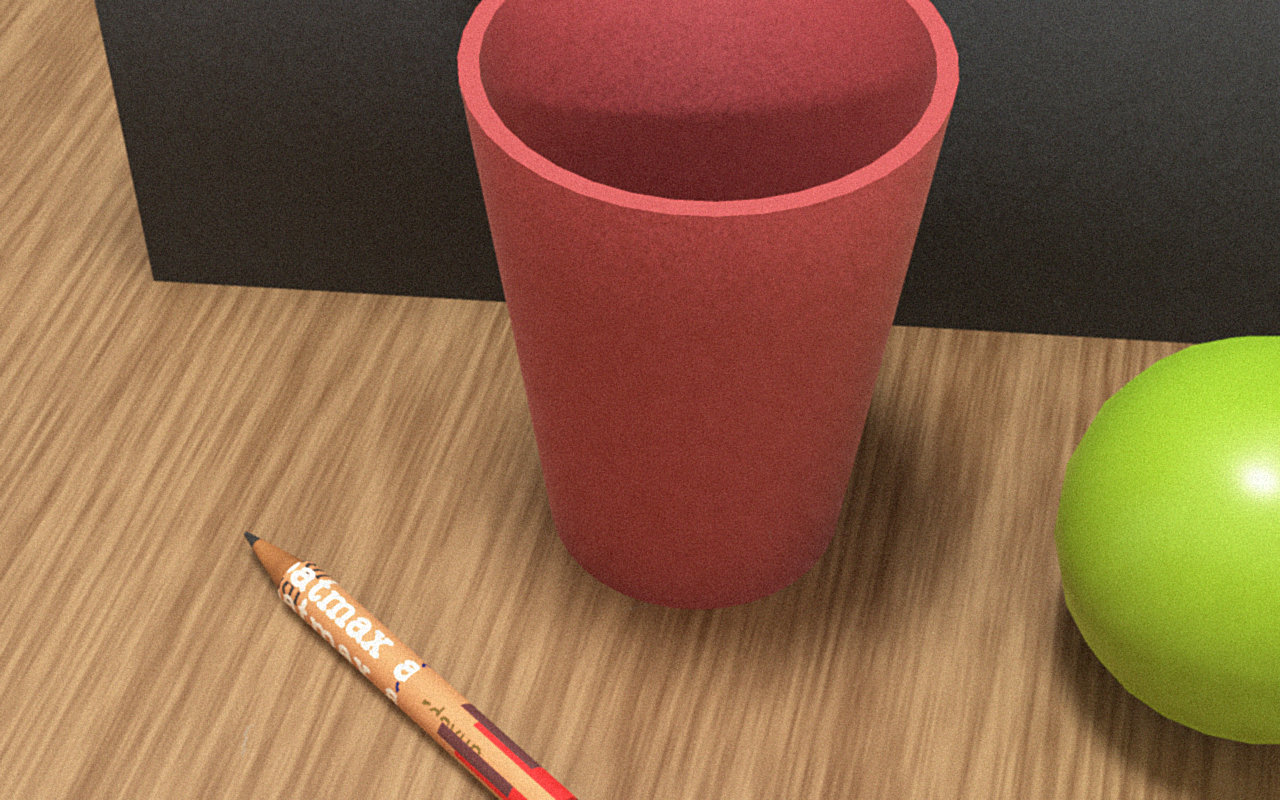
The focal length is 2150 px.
What's the distance between the spot at pixel (246, 15) and the spot at pixel (263, 122)? [m] Format: JSON
Answer:
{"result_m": 0.023}
Which is further off, the cup at (703, 307) or the spot at pixel (1268, 323)? Format: JSON
Answer:
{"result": "spot at pixel (1268, 323)"}
Tell me the distance from the viewpoint to the spot at pixel (989, 306). [m] Format: JSON
Answer:
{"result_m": 0.395}
Measure the spot at pixel (989, 306) to the cup at (703, 307), straight line. [m] Format: JSON
Answer:
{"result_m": 0.116}
